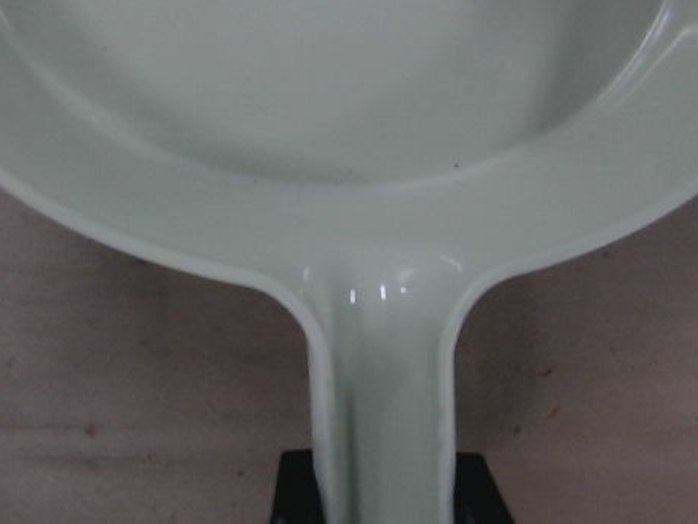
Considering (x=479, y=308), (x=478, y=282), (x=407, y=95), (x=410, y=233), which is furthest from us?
(x=479, y=308)

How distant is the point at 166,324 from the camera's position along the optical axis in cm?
21.4

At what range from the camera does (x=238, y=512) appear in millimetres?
229

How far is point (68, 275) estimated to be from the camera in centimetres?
20.8

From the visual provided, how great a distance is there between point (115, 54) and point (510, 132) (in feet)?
0.37

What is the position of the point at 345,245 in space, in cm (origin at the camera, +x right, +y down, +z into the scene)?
(-0.1, -0.4, 17.0)

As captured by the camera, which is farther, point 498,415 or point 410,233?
point 498,415

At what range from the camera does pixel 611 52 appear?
20.1 cm

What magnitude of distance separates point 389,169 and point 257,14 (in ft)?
0.18

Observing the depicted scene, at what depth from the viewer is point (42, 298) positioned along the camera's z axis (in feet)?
0.69

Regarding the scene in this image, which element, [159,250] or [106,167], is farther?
[106,167]

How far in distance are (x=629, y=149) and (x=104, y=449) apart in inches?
6.86

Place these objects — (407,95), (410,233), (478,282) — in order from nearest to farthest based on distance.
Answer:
(478,282)
(410,233)
(407,95)

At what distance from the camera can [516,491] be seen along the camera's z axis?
237 mm

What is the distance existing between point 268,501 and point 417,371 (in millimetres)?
102

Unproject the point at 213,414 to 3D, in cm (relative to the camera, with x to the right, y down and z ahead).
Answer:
(-4.2, 4.7, 22.2)

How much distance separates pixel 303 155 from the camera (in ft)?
0.66

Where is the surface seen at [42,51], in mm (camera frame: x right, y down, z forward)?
(-82, -56, 186)

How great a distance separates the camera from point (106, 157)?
0.599 feet

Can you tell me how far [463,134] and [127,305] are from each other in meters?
0.11

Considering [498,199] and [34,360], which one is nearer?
[498,199]

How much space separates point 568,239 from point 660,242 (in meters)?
0.09

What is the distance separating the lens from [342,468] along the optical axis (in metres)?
0.15
